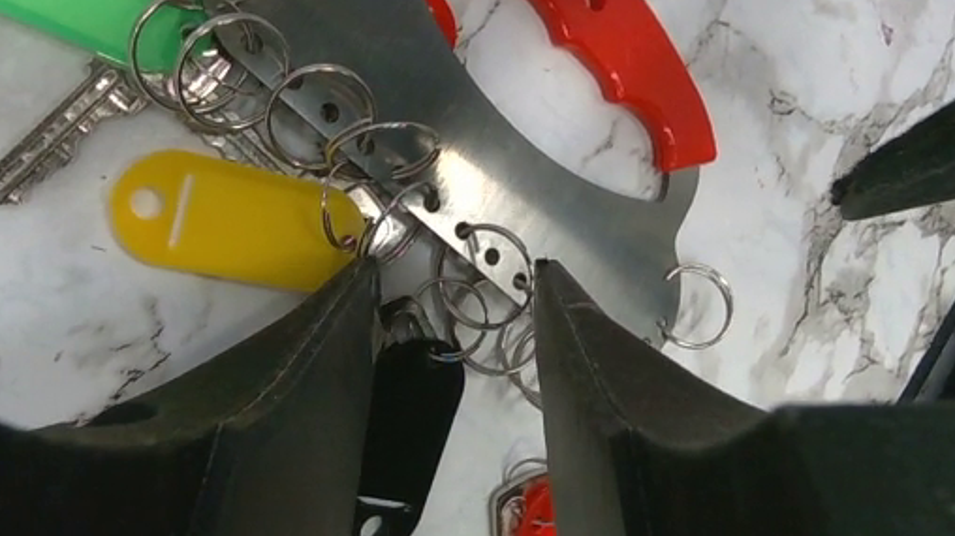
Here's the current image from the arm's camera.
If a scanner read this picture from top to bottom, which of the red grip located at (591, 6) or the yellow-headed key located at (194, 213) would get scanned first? the red grip
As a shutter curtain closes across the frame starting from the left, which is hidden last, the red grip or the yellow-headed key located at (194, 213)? the red grip
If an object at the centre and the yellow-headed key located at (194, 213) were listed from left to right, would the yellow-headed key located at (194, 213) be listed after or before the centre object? before
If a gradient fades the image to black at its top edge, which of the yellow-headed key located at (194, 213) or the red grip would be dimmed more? the red grip
